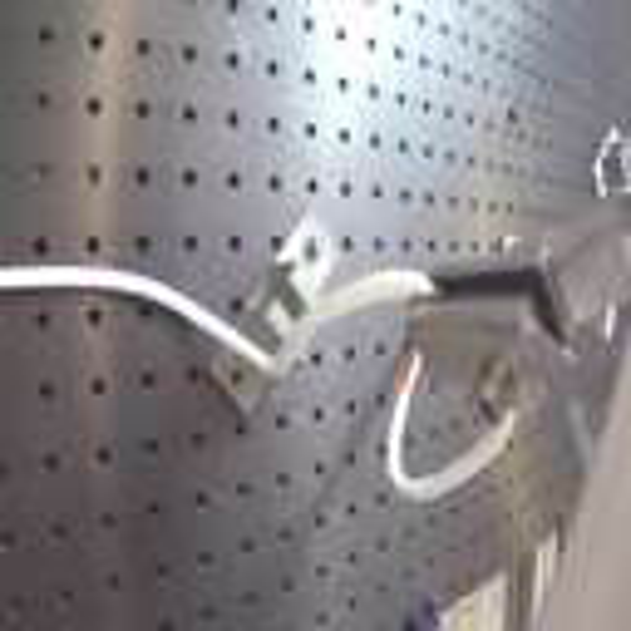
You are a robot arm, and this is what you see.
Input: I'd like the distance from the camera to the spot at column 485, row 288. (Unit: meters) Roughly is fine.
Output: About 0.12 meters
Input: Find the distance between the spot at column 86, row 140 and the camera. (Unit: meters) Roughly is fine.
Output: About 0.22 meters
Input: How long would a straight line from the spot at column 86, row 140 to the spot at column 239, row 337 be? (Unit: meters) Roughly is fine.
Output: About 0.10 meters
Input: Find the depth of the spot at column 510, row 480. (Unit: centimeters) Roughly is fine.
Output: About 42 centimeters
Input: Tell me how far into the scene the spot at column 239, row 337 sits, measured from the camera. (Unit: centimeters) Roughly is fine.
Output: About 26 centimeters
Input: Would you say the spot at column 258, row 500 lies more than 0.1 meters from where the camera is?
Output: Yes
